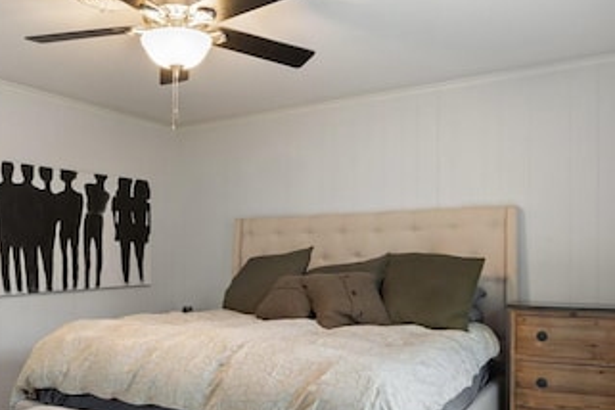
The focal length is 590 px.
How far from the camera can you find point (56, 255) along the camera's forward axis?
4.14 m

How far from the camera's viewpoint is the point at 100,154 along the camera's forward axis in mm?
4618

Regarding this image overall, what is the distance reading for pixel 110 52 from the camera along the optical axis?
344 cm

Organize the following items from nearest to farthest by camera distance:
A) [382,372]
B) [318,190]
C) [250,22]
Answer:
1. [382,372]
2. [250,22]
3. [318,190]

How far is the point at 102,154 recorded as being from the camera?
4635mm

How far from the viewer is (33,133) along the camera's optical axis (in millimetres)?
4096

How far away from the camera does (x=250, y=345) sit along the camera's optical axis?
8.08 ft

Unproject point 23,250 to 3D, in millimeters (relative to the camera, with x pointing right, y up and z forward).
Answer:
(-1964, -312, 3918)

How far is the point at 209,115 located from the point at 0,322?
233 cm

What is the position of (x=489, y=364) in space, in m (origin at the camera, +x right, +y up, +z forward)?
(1.05, -0.94, 3.52)

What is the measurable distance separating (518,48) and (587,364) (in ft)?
5.91

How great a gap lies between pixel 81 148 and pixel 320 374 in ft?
10.0

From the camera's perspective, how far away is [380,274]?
3860mm

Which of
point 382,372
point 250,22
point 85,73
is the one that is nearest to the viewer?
point 382,372

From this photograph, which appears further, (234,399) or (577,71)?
(577,71)

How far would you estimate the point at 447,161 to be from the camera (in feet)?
13.9

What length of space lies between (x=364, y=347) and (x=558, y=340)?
135 centimetres

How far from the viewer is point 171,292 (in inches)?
205

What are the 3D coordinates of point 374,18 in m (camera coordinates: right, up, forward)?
(0.32, 0.91, 3.10)

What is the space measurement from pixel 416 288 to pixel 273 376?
1.46 meters

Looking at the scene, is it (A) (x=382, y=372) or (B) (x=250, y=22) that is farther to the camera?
(B) (x=250, y=22)

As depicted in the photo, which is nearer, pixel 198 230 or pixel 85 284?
pixel 85 284

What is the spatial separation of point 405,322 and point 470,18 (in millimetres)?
1625
